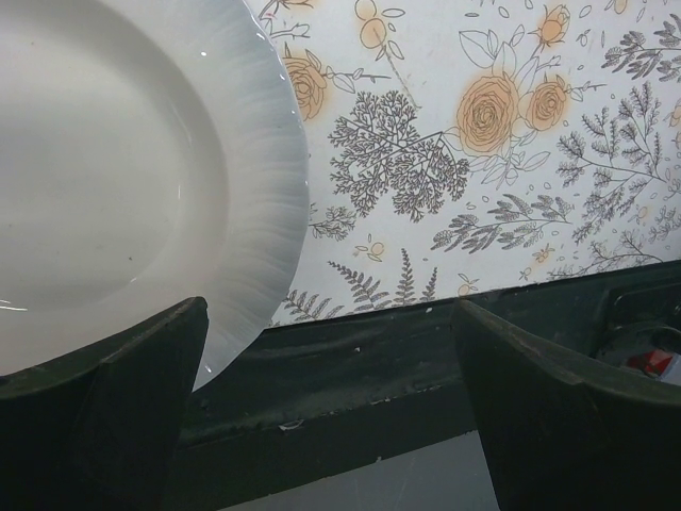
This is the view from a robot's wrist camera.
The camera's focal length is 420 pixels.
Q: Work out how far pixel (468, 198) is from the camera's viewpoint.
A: ~0.23 m.
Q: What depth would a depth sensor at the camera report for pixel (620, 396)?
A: ~0.07 m.
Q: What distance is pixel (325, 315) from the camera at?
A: ~0.23 m.
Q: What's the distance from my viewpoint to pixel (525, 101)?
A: ~0.22 m.
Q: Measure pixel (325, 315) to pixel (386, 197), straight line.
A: ~0.07 m.
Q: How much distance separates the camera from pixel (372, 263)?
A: ~0.23 m.
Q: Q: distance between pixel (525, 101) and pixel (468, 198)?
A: ~0.06 m.
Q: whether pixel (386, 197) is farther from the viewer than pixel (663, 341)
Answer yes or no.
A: No.
